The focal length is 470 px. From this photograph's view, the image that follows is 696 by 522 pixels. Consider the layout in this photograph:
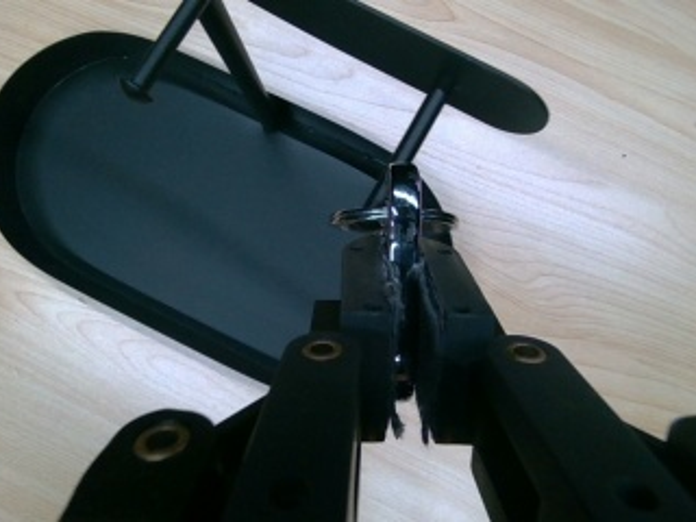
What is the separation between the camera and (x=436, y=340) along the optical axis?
0.078 m

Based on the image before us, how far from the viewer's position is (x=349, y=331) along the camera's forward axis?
7.8cm

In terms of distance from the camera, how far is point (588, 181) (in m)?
0.302

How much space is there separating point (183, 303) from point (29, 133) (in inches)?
5.97

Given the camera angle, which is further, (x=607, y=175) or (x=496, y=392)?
(x=607, y=175)

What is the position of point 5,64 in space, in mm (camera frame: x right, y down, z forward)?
(-227, -131, 317)

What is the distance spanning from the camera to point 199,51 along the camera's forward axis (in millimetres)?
314

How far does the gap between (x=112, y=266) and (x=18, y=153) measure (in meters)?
0.097

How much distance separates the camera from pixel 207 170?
0.308 m

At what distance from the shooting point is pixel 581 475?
49 mm

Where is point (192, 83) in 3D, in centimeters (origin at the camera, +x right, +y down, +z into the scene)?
(-10.0, -11.5, 30.7)

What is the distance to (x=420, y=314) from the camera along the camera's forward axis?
0.087 meters

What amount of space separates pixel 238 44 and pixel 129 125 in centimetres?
14.1

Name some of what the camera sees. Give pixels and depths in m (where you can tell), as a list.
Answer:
- small silver metal ring (394,214)
- tray (18,131): 0.308 m
- end peg (423,118): 0.115 m
- bar (420,68): 0.115 m

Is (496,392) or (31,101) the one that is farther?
(31,101)

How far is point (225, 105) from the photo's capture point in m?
0.308

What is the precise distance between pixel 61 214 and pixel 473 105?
0.290 metres
